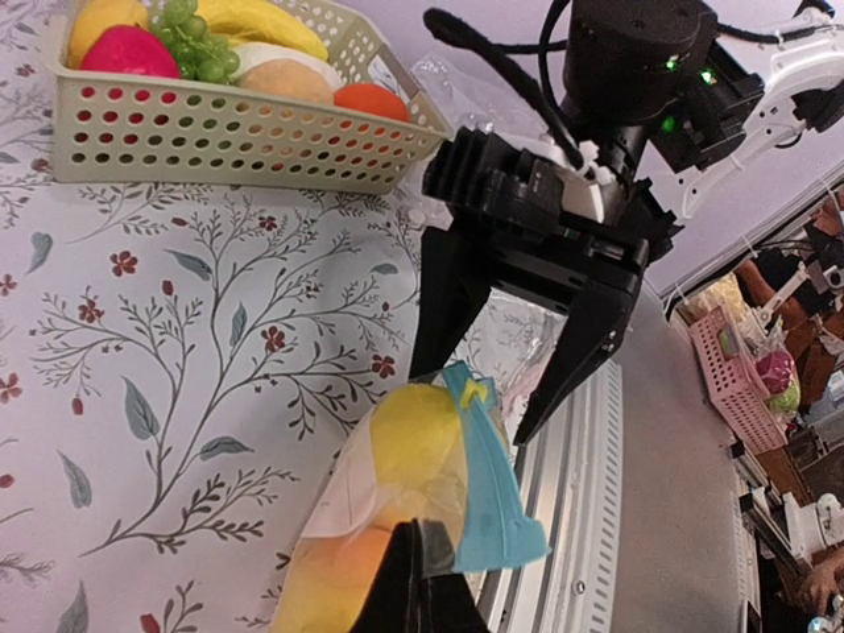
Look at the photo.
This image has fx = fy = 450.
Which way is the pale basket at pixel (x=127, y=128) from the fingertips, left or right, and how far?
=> 15.8 centimeters to the left
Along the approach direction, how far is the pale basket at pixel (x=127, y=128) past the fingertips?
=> About 15.5 centimeters
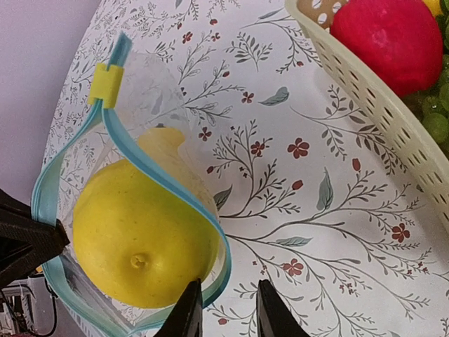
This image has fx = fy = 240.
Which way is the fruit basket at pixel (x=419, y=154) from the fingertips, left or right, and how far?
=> 10.3 centimeters to the right
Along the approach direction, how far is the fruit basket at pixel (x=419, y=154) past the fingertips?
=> About 3.0 centimeters
